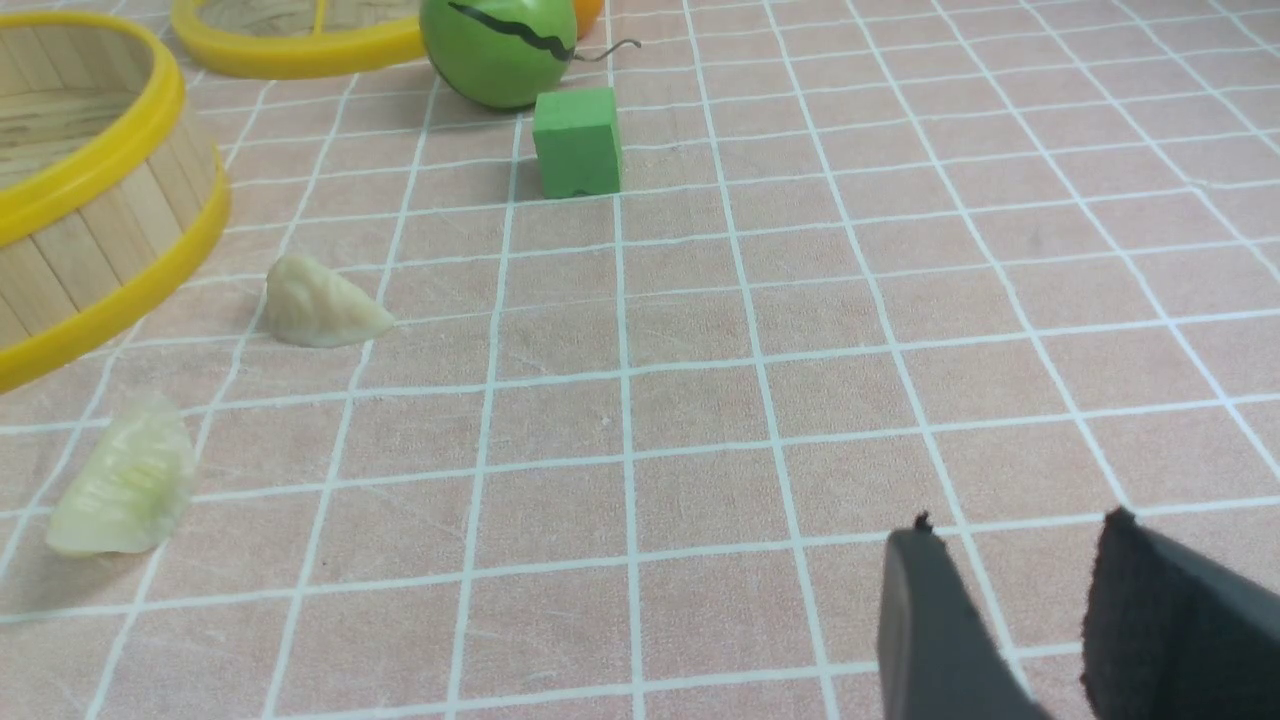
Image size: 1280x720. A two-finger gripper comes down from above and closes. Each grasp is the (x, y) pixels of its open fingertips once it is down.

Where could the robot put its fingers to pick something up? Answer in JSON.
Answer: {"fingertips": [[519, 164], [642, 154]]}

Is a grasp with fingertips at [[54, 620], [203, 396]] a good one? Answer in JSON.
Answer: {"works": true}

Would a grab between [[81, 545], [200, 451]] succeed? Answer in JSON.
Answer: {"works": false, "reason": "too_narrow"}

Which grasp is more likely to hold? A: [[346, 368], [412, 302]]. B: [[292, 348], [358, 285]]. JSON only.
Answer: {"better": "B", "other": "misses"}

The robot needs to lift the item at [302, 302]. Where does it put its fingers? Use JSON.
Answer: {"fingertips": [[265, 366], [341, 263]]}

